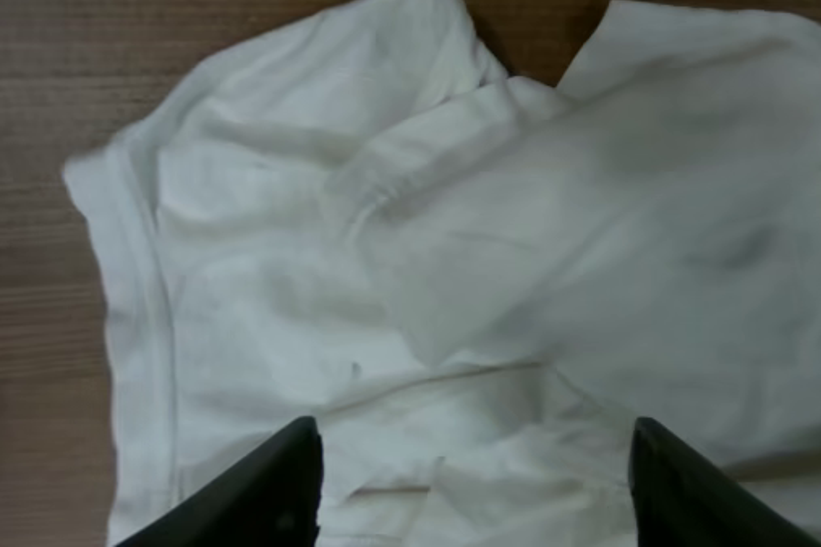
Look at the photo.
Q: The white garment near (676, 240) left of the gripper?
A: No.
Q: In the approach direction, what's the distance between the fingertips and the white garment (metres)?
A: 0.126 m.
